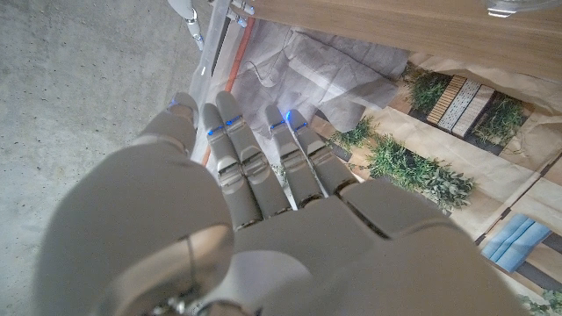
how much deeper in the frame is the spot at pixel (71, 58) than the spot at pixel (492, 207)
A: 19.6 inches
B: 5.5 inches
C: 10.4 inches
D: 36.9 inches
B
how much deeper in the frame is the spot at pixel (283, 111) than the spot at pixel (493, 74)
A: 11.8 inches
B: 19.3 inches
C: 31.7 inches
A
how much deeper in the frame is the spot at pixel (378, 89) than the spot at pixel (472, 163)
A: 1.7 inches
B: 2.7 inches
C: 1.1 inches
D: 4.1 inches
D
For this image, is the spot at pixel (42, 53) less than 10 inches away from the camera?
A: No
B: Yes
A
